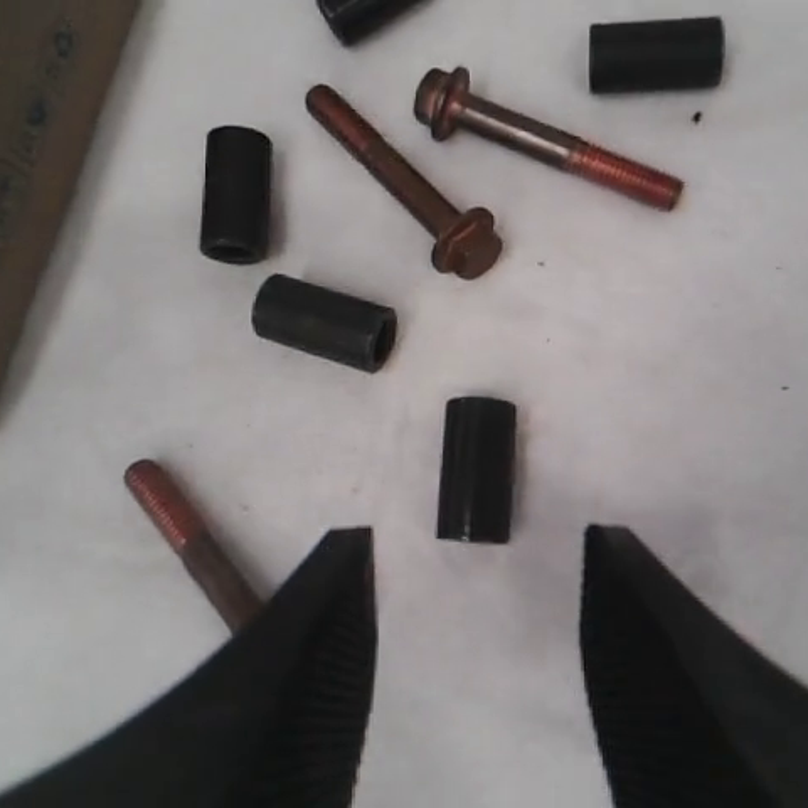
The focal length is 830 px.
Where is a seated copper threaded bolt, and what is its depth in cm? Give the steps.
Pixel: (445, 105)
Edge pixels: (420, 88), (635, 200)
Apparent size = √((635 − 420)² + (200 − 88)²) = 242 px
Real size ≈ 6.6 cm
Depth = focal length × real size / apparent size = 830 × 6.6 / 242 = 22.6 cm
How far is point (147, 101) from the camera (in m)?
0.255
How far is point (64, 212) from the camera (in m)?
0.250
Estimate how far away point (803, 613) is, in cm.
19.4
